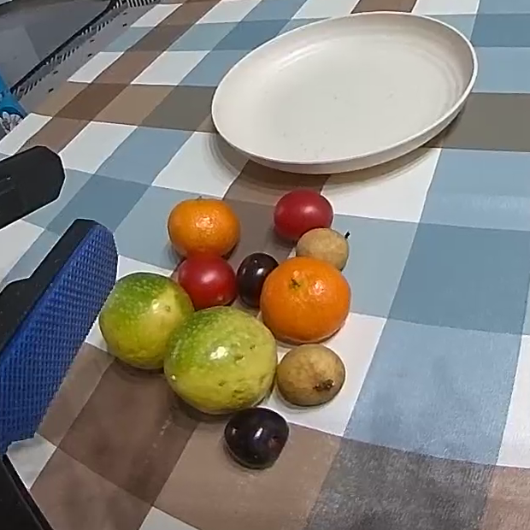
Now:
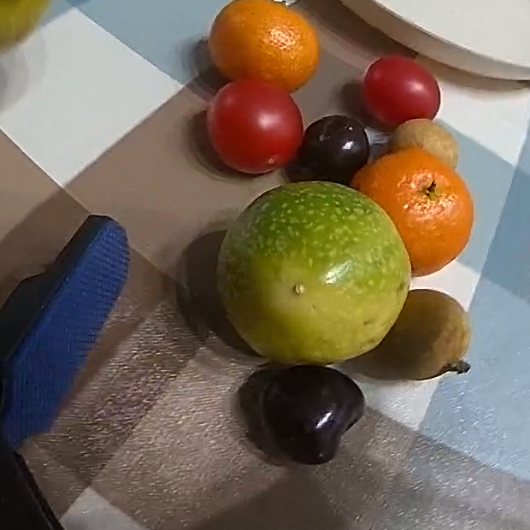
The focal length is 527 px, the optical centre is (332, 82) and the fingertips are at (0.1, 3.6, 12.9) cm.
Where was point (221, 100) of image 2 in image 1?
[181, 275]
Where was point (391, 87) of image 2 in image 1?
[289, 217]
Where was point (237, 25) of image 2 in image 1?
[176, 225]
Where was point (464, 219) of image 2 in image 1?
[338, 290]
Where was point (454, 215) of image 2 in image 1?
[322, 292]
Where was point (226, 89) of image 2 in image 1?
[183, 266]
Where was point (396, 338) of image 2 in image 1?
[281, 382]
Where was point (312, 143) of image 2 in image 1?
[240, 278]
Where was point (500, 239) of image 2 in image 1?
[404, 287]
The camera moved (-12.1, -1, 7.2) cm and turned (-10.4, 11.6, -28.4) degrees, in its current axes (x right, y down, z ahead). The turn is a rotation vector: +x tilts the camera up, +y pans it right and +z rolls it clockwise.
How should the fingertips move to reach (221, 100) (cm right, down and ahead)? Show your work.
Same point in image 1: (181, 275)
Lens distortion: too large to triangulate
Depth: about 16.9 cm
Right of the camera = (x - centre x) * depth / focal length = (221 - 332) * 16.9 / 527 = -3.6 cm
Down from the camera = (y - centre y) * depth / focal length = (100 - 82) * 16.9 / 527 = 0.6 cm
Offset = (right, down, depth) - fingertips = (-3.6, 0.6, 16.9) - (0.1, 3.6, 12.9) = (-3.7, -3.0, 4.0) cm
Would closing now pinch that exact spot? no
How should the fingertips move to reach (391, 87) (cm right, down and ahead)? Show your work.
Same point in image 1: (289, 217)
Lens distortion: small
Without the rotation = (289, 217) rotated by (10.4, -11.6, 28.4) degrees = (147, 62)
Shift in x = 147 - 391 = -244 px
Pixels from centre = 147 - 332 = -185 px
Depth = (focal length * move right - pixels from centre * move ahead) / shift = (527 * (-12.1) - (-185) * 7.2) / (-244) = (-6376.7 - (-1332)) / (-244) = -5044.7 / (-244) = 20.7 cm
Right of the camera = (x - centre x) * depth / focal length = (391 - 332) * 20.7 / 527 = 2.3 cm
Down from the camera = (y - centre y) * depth / focal length = (87 - 82) * 20.7 / 527 = 0.2 cm
Offset = (right, down, depth) - fingertips = (2.3, 0.2, 20.7) - (0.1, 3.6, 12.9) = (2.2, -3.4, 7.8) cm
Would closing now pinch that exact spot? no
